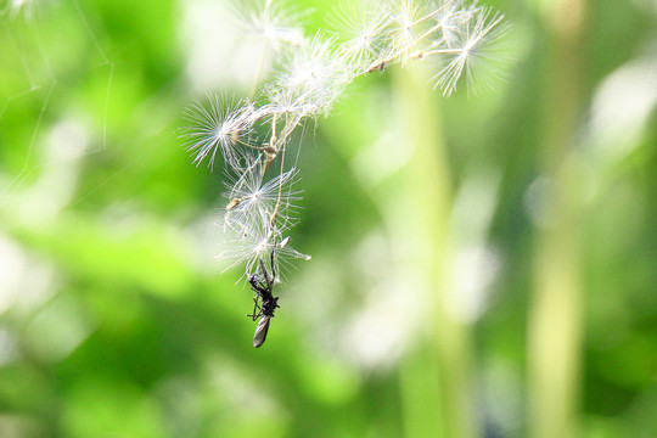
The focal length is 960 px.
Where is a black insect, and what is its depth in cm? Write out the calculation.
Pixel: (263, 301)
Edges: (259, 346), (271, 252)
Size in the image = sqrt((271 - 259)**2 + (346 - 252)**2) = 95 px
Physical size ~ 1.1 cm
Distance = focal length * physical size / size in the image = 960 * 1.1 / 95 = 11.1 cm
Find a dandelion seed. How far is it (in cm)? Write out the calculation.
Pixel: (475, 54)
Edges: (448, 95), (498, 15)
Size in the image = sqrt((498 - 448)**2 + (95 - 15)**2) = 94 px
Physical size ~ 1.3 cm
Distance = focal length * physical size / size in the image = 960 * 1.3 / 94 = 13.3 cm
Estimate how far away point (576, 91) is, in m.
0.169
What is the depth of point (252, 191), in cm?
12.1
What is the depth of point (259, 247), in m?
0.119
